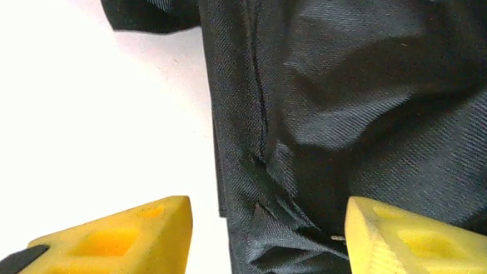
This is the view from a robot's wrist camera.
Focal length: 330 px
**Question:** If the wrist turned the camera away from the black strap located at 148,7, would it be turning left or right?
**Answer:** Right

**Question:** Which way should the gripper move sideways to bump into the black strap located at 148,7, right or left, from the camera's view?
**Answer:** Left

